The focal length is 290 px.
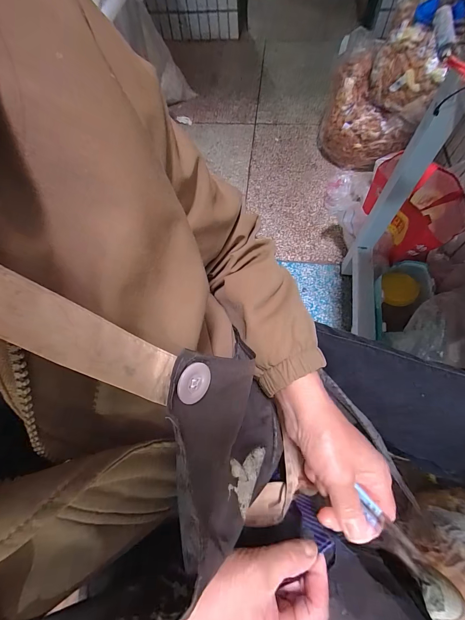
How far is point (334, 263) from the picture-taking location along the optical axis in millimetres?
1103

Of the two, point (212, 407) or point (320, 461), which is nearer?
point (212, 407)

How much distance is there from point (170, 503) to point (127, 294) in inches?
5.39

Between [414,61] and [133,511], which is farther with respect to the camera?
[414,61]

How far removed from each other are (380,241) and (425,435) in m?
0.791

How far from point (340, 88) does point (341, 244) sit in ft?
1.937

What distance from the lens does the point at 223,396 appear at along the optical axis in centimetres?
20.2

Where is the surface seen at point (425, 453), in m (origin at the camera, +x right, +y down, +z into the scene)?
(0.217, 0.162, 0.323)

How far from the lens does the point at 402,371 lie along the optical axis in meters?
0.325

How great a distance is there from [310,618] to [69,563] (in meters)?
0.180

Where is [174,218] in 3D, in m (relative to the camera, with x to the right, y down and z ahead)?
(-0.031, -0.049, 0.152)

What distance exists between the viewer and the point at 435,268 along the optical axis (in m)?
0.926

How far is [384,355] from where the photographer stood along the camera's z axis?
0.340 metres

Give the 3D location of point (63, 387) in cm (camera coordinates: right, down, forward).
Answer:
(-8.2, 3.8, 14.0)

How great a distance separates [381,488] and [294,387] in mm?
105

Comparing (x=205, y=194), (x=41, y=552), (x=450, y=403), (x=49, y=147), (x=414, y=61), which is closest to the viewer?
(x=49, y=147)

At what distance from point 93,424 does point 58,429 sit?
1.5 cm

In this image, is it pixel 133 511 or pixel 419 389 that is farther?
pixel 419 389

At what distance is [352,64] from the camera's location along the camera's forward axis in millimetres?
1096

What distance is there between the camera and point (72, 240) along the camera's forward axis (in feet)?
0.434

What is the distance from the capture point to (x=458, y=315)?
0.692 m

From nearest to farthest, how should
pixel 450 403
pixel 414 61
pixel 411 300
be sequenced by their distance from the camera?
pixel 450 403, pixel 411 300, pixel 414 61

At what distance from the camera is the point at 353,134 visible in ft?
3.737
